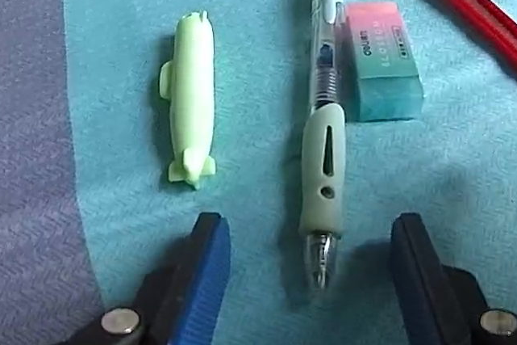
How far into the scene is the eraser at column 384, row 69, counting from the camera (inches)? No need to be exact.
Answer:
6
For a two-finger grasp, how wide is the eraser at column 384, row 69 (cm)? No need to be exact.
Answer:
2
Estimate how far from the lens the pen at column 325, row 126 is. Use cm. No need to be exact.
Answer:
14
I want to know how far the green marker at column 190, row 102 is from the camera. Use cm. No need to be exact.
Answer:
14
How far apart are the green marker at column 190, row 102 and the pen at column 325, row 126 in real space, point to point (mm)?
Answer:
39
